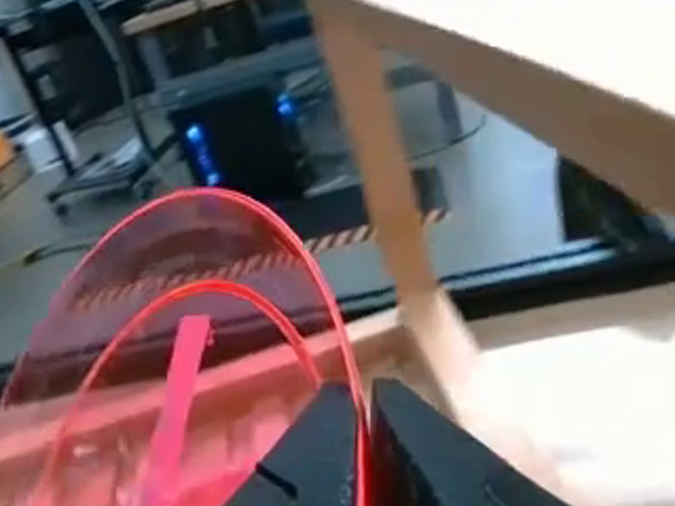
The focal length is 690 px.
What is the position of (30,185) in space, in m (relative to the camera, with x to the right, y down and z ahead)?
(-1.979, -0.434, 4.353)

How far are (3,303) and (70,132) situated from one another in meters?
1.661

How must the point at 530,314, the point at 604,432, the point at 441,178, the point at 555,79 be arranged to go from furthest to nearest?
the point at 441,178 > the point at 530,314 > the point at 604,432 > the point at 555,79

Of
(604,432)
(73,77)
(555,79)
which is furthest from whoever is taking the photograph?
(73,77)

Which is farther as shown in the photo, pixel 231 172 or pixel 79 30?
pixel 79 30

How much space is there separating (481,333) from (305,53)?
2804 mm

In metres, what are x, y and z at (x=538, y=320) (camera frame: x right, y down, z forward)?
(0.090, 0.031, 0.315)

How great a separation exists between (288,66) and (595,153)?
9.789 ft

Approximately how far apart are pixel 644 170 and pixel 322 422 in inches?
1.93

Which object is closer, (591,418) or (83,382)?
(83,382)

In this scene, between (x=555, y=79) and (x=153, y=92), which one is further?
(x=153, y=92)

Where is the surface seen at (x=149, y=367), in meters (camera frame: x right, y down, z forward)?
(-0.048, 0.029, 0.170)

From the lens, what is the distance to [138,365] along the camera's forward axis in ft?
0.565

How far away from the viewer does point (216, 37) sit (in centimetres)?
317.0

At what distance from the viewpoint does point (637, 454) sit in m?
0.236

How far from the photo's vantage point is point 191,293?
0.544 feet

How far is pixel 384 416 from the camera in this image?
0.090 metres

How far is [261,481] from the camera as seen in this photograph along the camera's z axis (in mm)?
70

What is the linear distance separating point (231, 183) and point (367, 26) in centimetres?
289.2

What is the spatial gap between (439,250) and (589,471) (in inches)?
79.03

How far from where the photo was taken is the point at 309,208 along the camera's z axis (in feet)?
9.218

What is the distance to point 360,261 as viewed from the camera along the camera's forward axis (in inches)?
90.80

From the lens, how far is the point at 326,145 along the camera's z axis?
3.389m
